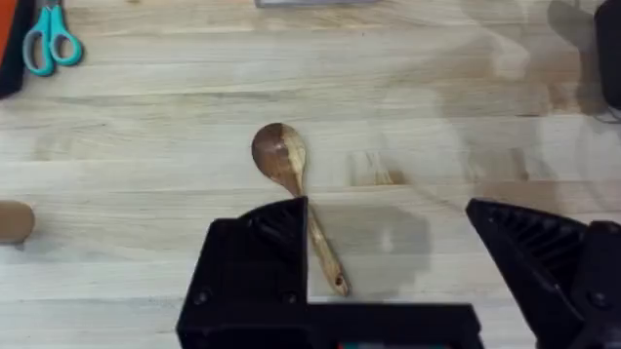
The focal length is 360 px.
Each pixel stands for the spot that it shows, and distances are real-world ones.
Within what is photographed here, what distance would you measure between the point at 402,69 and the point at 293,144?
18.9cm

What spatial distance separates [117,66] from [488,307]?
599 millimetres

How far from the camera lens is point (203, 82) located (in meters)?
0.50

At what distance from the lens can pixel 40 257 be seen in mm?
466

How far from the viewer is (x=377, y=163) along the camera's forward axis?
481 millimetres

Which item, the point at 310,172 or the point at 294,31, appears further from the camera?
the point at 294,31

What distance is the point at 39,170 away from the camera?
0.49 metres

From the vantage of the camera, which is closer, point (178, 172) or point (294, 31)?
point (178, 172)

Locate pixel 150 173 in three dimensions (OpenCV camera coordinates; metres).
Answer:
(-0.217, -0.002, 0.483)

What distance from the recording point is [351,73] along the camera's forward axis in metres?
0.50

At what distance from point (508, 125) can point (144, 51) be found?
0.52 meters

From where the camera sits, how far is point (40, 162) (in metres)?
0.49

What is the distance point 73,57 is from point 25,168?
16.8cm

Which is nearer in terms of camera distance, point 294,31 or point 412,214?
point 412,214

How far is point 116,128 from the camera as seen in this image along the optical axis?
1.621 ft

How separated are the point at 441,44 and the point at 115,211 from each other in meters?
0.51

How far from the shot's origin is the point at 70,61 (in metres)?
0.50

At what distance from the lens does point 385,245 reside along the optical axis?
463 mm

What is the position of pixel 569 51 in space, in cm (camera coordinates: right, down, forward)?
(36.5, -17.4, 50.4)

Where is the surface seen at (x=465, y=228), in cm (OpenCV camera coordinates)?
(20.2, 7.1, 46.5)

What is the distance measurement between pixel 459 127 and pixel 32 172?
0.59 meters
